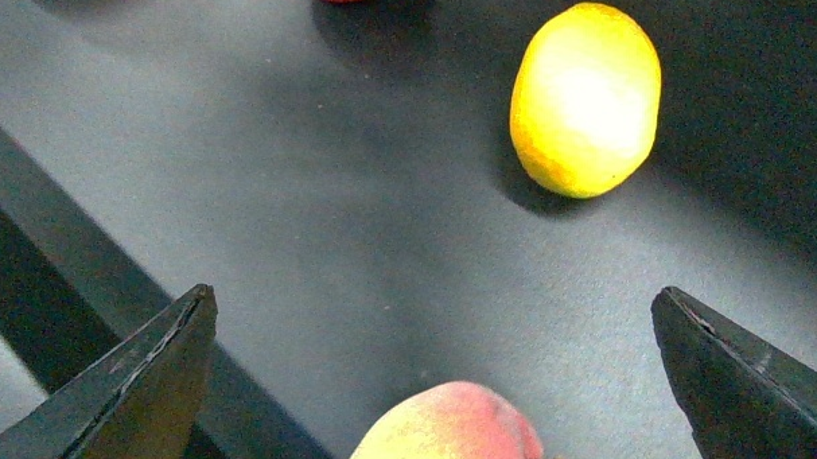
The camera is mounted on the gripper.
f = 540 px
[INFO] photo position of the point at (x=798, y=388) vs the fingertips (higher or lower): lower
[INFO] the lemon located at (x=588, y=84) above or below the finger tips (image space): above
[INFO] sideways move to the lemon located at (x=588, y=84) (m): right: 0.064
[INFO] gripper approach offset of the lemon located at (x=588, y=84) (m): 0.108
